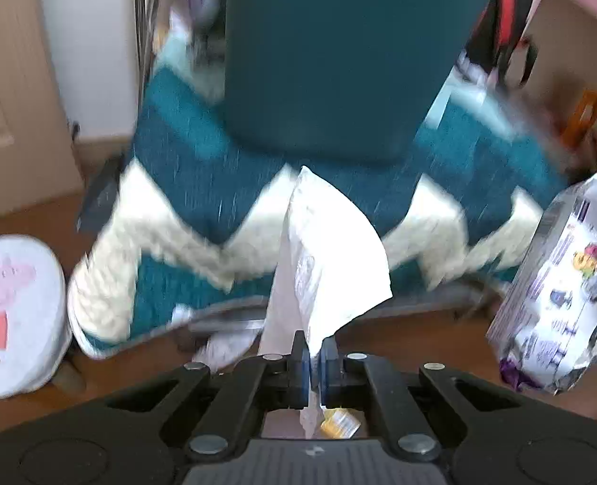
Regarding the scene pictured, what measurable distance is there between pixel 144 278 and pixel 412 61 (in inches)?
12.21

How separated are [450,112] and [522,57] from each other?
351mm

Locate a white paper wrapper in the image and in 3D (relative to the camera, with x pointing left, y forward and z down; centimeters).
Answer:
(324, 252), at (-1.1, 14.9, 0.4)

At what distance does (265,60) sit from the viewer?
25.5 centimetres

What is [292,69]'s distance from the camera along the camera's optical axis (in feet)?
0.843

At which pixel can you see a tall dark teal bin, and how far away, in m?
[346,43], 0.234 m

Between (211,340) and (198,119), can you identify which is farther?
(211,340)

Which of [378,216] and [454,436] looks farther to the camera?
[378,216]

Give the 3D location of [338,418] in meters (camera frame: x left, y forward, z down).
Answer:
(-0.062, 0.517, 0.280)

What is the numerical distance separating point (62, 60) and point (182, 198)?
59.6cm

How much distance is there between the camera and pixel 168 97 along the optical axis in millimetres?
379

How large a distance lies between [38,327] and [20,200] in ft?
1.533

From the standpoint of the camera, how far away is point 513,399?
66 mm

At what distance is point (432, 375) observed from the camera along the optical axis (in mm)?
84

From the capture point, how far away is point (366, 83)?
0.872 feet

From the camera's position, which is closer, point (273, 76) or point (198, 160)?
point (273, 76)

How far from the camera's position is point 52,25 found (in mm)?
484

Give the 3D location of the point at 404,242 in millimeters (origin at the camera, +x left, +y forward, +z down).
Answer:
(-110, 361, 0)

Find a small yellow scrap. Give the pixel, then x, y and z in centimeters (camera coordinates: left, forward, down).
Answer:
[339,423], at (-6.3, 51.4, 28.7)

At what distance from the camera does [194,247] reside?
0.320m

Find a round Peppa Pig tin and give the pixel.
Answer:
[4,313]
